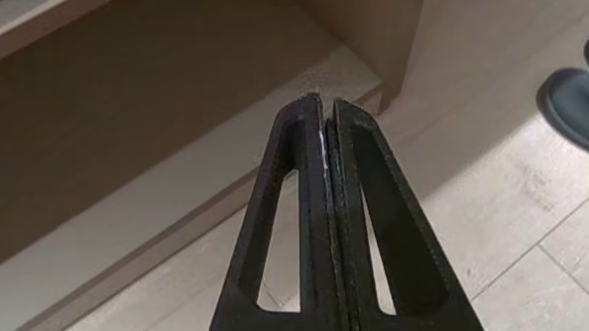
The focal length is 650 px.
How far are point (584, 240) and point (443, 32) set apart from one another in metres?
0.34

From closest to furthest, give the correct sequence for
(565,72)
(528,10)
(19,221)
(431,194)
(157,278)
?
(19,221), (157,278), (431,194), (565,72), (528,10)

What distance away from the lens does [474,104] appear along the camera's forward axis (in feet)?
2.87

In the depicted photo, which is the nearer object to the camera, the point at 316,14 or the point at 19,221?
the point at 19,221

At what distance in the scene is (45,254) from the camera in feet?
2.21

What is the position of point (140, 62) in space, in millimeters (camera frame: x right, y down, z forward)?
(-193, -129, 796)

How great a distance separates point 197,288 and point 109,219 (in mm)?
129

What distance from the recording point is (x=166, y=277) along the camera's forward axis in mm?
745

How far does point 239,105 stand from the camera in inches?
30.32

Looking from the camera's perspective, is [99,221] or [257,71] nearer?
[99,221]

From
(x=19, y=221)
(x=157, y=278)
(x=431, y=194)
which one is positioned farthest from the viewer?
(x=431, y=194)

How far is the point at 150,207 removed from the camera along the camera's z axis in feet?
2.31

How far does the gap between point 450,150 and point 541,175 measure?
0.12 meters

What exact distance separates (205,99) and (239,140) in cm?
7.1

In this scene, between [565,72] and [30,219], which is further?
[565,72]

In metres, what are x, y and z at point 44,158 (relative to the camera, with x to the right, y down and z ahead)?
(-0.287, -0.009, 0.728)

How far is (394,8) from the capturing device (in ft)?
2.29

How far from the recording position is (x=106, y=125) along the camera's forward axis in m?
0.75

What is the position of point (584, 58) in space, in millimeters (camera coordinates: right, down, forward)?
(405, -150, 914)

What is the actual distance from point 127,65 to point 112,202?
18.6 centimetres

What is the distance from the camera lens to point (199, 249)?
0.76 meters

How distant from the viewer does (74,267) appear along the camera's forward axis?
2.196 ft

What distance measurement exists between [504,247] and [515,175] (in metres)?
0.10
